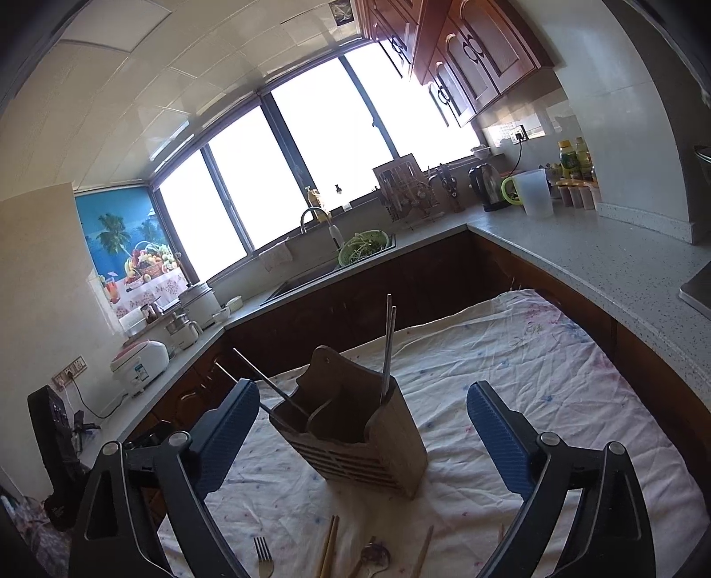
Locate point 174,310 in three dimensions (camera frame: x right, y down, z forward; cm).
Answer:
(-142.2, 4.0, 173.7)

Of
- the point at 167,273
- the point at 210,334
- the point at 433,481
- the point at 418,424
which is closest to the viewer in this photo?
the point at 433,481

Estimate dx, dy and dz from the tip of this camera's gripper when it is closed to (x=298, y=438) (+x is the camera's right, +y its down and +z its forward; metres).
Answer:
(-0.073, 0.116, 0.153)

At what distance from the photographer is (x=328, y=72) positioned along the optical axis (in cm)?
148.5

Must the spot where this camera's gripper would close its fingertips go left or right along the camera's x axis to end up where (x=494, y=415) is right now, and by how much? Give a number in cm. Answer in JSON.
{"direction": "right", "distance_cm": 4.7}

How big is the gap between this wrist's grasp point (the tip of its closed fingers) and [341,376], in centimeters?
16.6

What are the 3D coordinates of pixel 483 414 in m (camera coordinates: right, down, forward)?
(0.048, 0.043, 0.094)

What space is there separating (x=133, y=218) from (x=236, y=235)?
1000 mm

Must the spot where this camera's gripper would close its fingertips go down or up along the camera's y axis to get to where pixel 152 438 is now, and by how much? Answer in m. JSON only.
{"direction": "down", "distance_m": 0.071}

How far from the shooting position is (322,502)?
29.5cm

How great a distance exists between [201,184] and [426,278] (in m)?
1.998

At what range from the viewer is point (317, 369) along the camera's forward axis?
0.305 m

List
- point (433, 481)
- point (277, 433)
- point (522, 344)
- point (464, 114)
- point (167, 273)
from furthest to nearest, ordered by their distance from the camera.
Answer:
point (167, 273) > point (464, 114) > point (277, 433) > point (522, 344) > point (433, 481)

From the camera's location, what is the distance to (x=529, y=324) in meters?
0.424

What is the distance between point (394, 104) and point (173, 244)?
2195 millimetres

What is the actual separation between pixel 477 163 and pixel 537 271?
1.293 m

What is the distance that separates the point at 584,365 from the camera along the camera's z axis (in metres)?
0.282

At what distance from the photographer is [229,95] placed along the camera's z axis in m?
1.443

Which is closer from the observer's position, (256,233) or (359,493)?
(359,493)

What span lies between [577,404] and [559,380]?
52mm

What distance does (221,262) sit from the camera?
2.139 meters

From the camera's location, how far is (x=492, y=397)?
9.3 centimetres

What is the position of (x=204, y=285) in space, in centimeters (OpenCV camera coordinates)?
(-113.1, -14.1, 174.2)

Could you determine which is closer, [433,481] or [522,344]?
[433,481]

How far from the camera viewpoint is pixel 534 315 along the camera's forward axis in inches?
17.15

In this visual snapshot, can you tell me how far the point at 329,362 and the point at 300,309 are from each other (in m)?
1.131

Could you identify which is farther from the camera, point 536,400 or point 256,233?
point 256,233
